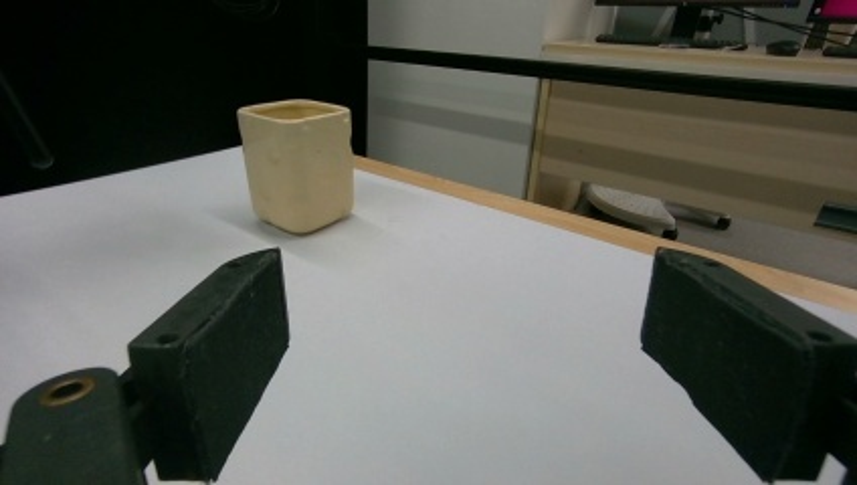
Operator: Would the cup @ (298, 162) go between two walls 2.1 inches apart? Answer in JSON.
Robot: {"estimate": false}
